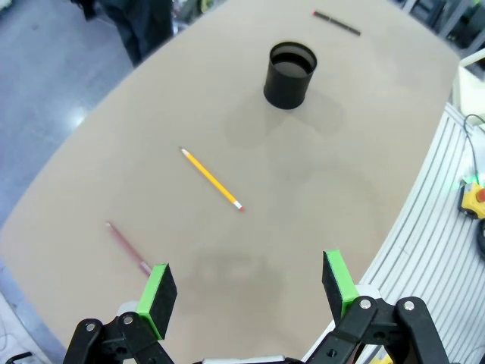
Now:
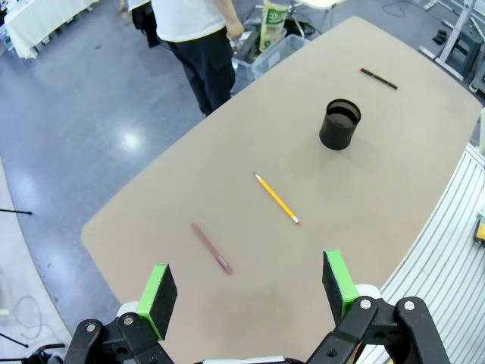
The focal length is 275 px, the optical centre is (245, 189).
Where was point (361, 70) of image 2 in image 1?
[314, 13]
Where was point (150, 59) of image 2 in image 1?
[88, 33]
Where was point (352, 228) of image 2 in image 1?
[314, 210]
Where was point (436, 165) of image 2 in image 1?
[414, 124]
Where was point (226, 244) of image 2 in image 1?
[150, 245]
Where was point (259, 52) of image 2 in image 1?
[201, 13]
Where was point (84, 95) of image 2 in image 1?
[21, 80]
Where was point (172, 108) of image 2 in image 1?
[110, 81]
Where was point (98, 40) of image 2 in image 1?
[35, 21]
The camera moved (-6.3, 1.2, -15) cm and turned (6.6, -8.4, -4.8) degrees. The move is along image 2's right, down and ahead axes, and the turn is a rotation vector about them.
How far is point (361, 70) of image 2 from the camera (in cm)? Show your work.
Same point in image 1: (314, 13)
Lens distortion: too large to triangulate
Depth ≈ 74.5 cm
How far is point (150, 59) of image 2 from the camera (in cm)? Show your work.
Same point in image 1: (88, 33)
Lens distortion: too large to triangulate
Depth ≈ 218.6 cm
